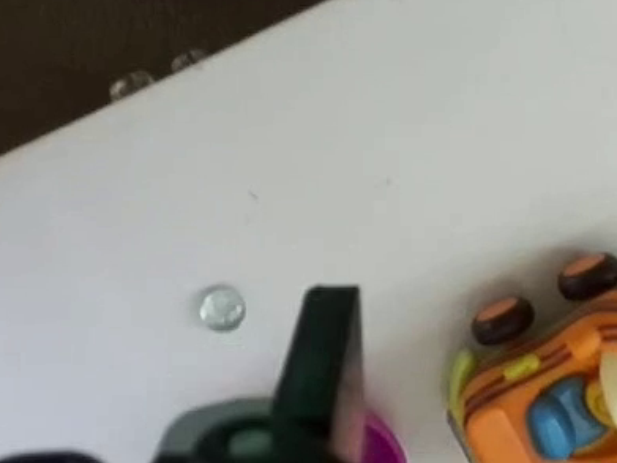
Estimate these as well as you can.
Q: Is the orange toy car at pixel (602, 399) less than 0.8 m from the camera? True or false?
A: True
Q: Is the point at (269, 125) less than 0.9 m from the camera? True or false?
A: True
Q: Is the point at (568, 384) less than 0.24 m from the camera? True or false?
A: False
